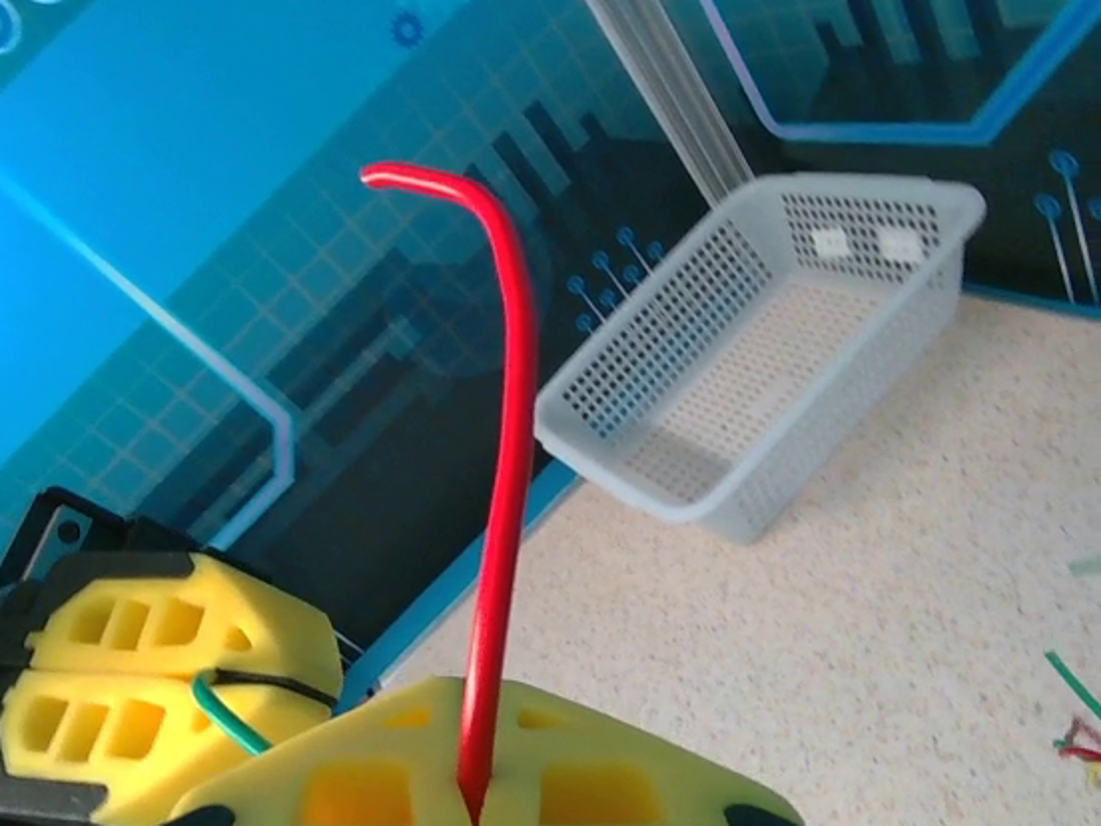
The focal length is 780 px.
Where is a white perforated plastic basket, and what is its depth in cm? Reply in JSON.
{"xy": [717, 390], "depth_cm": 76.3}
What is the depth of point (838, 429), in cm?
62.2
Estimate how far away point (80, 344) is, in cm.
66.5
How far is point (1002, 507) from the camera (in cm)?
52.3
